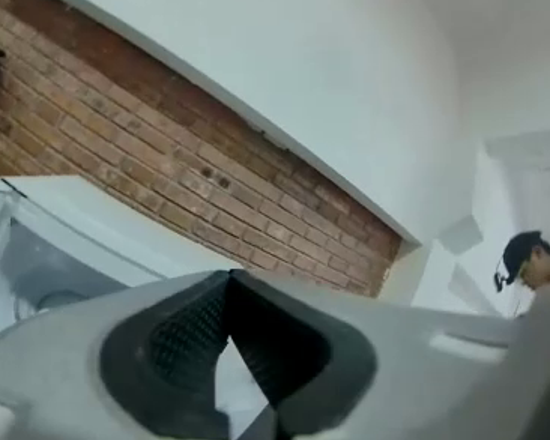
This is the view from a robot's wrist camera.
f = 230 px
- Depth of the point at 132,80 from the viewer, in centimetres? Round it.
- 54 centimetres
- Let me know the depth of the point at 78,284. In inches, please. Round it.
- 15 inches
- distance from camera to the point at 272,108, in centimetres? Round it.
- 66 centimetres
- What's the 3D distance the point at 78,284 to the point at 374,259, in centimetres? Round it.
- 124 centimetres
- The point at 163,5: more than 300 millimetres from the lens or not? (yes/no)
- yes
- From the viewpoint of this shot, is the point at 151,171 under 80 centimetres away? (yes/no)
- yes
